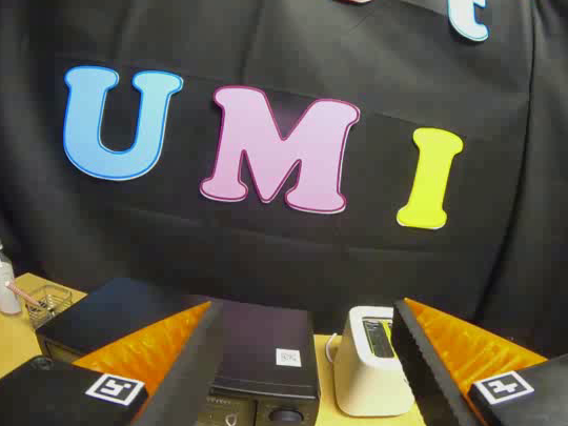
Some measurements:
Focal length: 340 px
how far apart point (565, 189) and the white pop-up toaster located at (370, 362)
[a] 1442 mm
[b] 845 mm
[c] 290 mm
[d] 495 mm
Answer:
[b]
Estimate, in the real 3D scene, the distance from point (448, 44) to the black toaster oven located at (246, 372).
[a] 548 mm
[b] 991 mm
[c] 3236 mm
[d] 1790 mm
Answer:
[b]
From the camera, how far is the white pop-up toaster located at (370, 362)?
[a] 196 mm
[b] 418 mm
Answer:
[b]
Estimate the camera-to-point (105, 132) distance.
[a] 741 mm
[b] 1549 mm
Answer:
[a]
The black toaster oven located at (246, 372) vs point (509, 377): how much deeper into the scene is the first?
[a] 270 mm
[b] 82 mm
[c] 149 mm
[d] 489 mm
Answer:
[a]
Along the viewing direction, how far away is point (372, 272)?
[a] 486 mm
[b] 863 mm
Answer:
[b]
